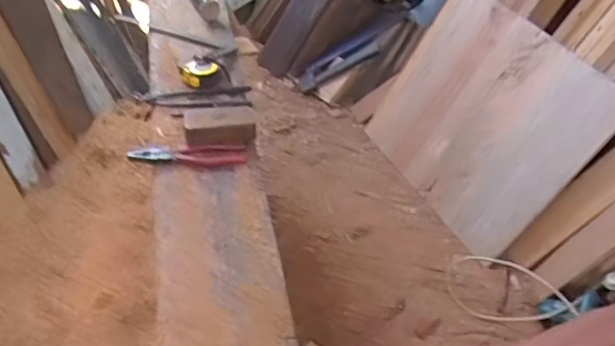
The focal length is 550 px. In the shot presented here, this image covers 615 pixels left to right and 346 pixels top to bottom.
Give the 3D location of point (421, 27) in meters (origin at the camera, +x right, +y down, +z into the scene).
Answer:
(0.443, -0.567, 2.125)

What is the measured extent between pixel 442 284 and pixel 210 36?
923mm

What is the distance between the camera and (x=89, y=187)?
1410 mm

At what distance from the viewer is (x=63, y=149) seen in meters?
1.432

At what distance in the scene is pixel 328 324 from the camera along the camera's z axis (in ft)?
4.587

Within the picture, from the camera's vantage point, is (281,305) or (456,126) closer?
(281,305)

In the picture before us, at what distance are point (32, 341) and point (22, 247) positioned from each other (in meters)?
0.226

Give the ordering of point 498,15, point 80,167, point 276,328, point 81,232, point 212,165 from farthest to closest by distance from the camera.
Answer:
point 498,15, point 80,167, point 81,232, point 212,165, point 276,328

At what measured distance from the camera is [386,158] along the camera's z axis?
5.982 ft

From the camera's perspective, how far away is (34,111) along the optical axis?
1.340m

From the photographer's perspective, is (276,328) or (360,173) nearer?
(276,328)

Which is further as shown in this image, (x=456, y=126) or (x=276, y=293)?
(x=456, y=126)

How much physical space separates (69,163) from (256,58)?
77.6 cm

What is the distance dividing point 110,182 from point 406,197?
0.906 m

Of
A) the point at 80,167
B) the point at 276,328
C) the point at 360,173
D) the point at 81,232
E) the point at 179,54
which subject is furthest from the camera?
the point at 360,173

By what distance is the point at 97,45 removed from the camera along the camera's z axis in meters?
1.588

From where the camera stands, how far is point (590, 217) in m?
1.482

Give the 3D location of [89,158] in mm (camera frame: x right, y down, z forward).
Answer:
(-591, -40, 1480)

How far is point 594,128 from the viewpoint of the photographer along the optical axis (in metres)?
1.479

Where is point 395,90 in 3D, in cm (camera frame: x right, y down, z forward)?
(27.8, -26.1, 173.4)

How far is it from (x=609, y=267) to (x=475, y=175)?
0.442 metres

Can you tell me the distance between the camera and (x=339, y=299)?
57.61 inches

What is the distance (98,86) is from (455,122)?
1.075 meters
